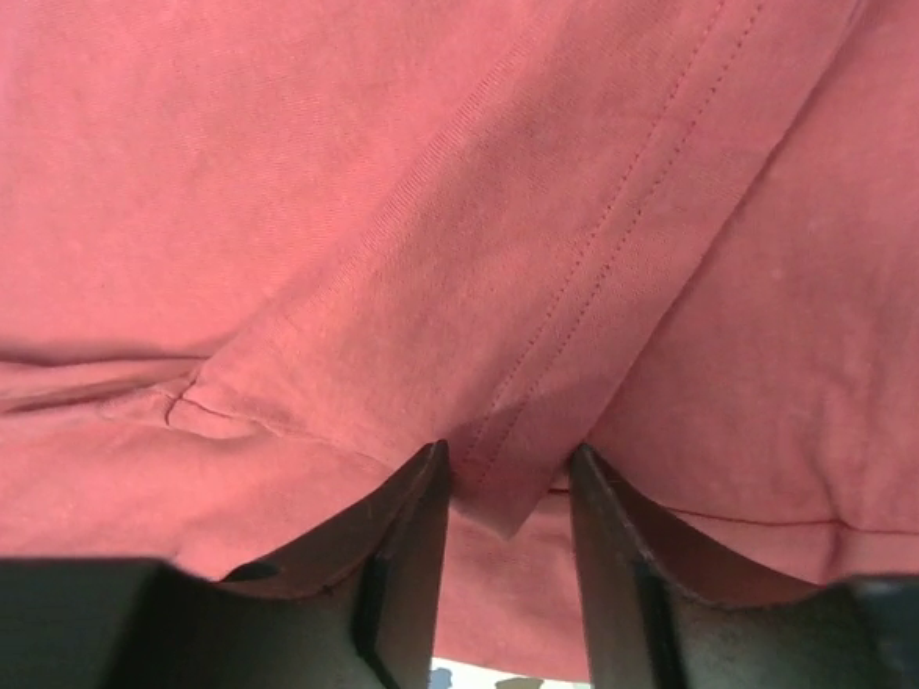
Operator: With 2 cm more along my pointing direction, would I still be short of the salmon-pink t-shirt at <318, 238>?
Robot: Yes
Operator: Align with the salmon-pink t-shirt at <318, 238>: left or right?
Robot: Left
